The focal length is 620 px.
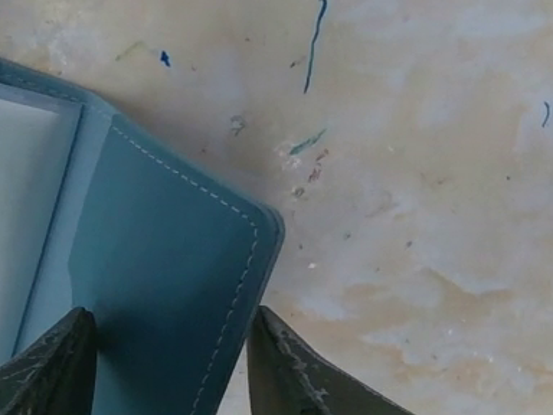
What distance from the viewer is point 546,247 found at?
0.19 m

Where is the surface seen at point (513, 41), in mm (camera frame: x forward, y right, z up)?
(173, 61, 43)

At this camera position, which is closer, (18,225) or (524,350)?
(18,225)

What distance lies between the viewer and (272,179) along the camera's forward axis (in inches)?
6.89

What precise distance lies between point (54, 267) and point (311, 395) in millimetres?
102

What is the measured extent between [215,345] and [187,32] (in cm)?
8.3

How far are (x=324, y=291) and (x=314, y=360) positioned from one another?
7.9 cm

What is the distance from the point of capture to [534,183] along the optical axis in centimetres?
18.6

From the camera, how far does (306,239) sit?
181mm

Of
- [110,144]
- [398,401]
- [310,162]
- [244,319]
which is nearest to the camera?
[244,319]

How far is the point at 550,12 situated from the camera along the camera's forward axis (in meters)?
0.17

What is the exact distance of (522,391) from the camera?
0.20 metres

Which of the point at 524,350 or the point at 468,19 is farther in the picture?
the point at 524,350

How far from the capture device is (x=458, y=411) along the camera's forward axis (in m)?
0.20

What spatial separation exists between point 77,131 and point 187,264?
60 millimetres

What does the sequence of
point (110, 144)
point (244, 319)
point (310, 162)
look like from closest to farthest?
1. point (244, 319)
2. point (110, 144)
3. point (310, 162)

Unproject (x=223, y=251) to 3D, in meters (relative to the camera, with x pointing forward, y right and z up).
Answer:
(0.118, -0.010, -0.008)

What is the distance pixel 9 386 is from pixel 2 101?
9.2cm

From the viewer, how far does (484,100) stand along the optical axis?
0.18 m

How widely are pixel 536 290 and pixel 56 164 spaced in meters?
0.14

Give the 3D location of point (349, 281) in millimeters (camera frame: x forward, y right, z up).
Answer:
(187, 20, -22)

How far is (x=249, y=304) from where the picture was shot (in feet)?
0.39

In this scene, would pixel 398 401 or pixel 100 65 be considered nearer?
pixel 100 65
